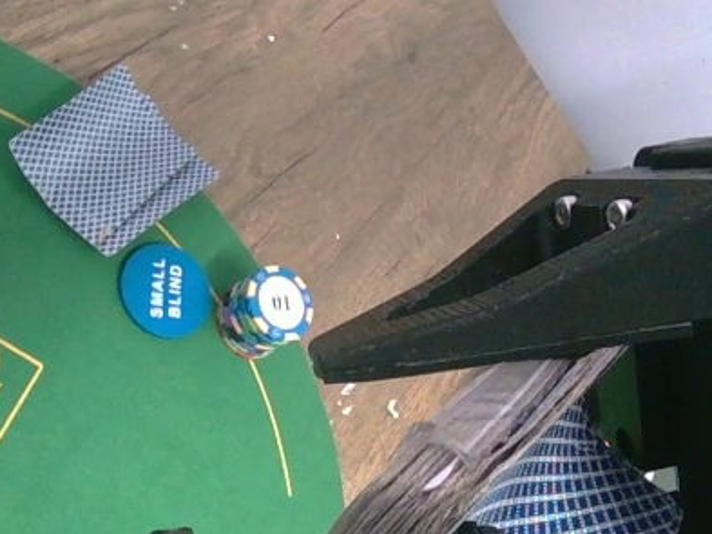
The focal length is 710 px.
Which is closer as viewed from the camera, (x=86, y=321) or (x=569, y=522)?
(x=569, y=522)

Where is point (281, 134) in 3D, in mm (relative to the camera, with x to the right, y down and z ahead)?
(-47, -82, 446)

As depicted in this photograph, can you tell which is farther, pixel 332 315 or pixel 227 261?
pixel 332 315

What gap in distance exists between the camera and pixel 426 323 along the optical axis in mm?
126

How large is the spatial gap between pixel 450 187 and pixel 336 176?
11.5 cm

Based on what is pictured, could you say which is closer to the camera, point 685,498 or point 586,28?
point 685,498

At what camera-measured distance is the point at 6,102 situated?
1.076 feet

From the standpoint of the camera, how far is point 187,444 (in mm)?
336

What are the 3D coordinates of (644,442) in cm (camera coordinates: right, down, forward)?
(6.6, 4.0, 16.4)

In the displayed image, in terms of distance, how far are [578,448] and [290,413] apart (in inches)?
10.35

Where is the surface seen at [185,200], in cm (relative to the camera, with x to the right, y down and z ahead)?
(-8.9, -3.5, 36.8)

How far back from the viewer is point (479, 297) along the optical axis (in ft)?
0.419

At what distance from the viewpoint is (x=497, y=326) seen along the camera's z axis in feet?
0.397

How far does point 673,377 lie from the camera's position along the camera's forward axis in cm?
15.8

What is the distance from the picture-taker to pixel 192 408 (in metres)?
0.343

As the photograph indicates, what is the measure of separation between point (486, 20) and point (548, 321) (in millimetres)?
598

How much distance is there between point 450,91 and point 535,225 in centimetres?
45.1

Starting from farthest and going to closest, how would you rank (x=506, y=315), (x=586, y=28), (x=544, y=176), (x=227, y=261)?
(x=586, y=28) > (x=544, y=176) > (x=227, y=261) > (x=506, y=315)

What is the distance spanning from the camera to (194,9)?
1.410 ft

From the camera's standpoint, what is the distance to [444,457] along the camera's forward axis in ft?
0.304

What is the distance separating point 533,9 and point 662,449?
634mm

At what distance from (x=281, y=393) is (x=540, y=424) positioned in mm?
287

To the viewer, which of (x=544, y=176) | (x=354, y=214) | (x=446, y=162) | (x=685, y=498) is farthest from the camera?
(x=544, y=176)
